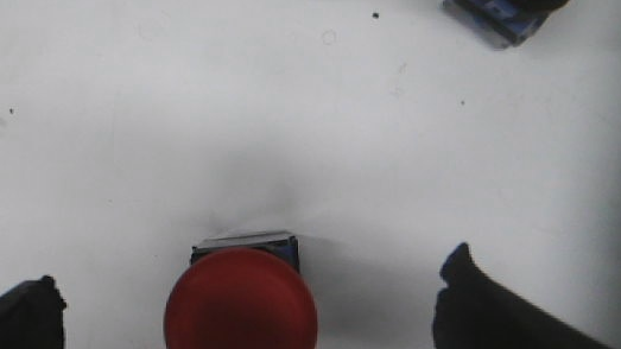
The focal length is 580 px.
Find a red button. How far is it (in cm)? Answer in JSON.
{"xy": [240, 313], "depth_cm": 14.4}
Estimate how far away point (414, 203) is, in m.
0.217
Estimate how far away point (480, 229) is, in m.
0.216
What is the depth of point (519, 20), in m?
0.193
